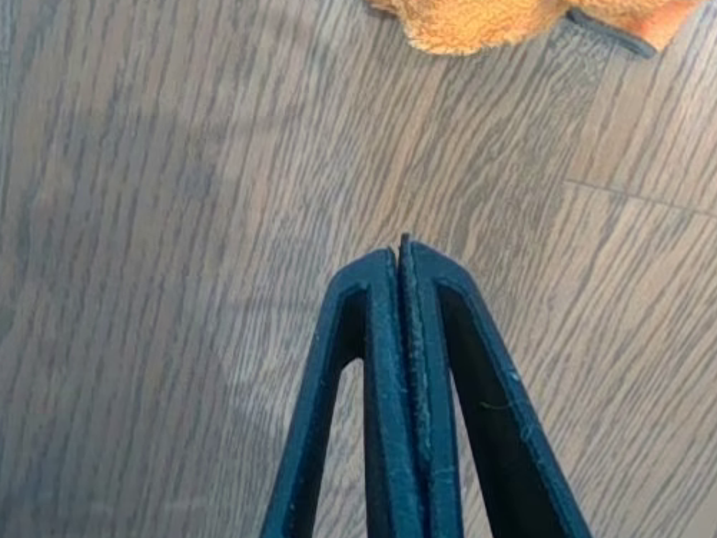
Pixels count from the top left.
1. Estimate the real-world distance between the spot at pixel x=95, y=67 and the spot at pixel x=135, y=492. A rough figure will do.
23 cm
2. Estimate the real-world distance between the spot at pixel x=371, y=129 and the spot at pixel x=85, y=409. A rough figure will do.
21 cm
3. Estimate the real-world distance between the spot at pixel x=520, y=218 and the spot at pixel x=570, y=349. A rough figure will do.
8 cm
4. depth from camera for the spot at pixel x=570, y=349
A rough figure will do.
46 cm
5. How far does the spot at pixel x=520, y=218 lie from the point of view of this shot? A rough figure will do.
44 cm
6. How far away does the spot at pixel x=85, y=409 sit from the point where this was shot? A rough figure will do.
48 cm
